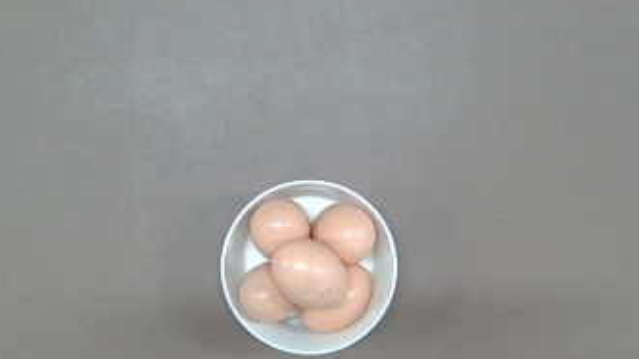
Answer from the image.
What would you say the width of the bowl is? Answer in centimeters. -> The bowl measures 12.0 cm across.
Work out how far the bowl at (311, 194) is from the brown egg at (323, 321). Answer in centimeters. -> Measured point to point, the bowl at (311, 194) and the brown egg at (323, 321) are 9.1 cm apart.
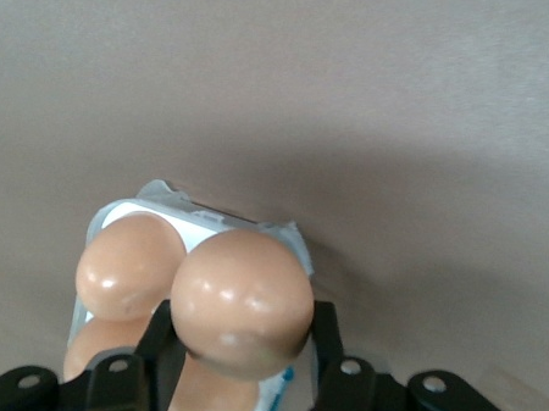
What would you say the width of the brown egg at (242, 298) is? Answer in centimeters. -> The brown egg at (242, 298) measures 4.1 cm across.
